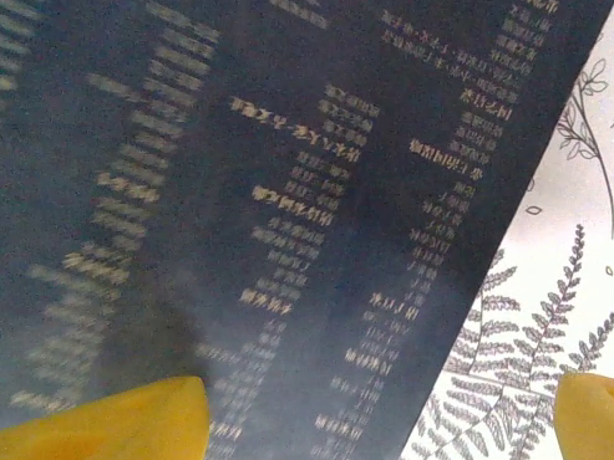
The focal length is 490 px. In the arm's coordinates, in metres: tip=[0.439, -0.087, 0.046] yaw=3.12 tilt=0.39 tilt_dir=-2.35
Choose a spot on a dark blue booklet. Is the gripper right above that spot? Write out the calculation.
Dark blue booklet: at (282, 169)
Where the gripper would land: (365, 366)
Offset right in the image ≈ -0.015 m
Offset up in the image ≈ 0.044 m
Image right, in the arm's axes = (cos(yaw), sin(yaw)) = (cos(3.12), sin(3.12)) = (-1.000, 0.022)
Image up, in the arm's axes = (-sin(yaw), cos(yaw)) = (-0.022, -1.000)
Move = offset right × image right + offset up × image up = -0.015 × (-1.000, 0.022) + 0.044 × (-0.022, -1.000) = (0.014, -0.044) m
Target = tip + move = (0.439, -0.087) + (0.014, -0.044) = (0.453, -0.131) m
Distance to move = √(0.014² + (-0.044)²) = 0.046 m
Lined up (within 0.02 m)? 0.046 ≥ 0.02, so no
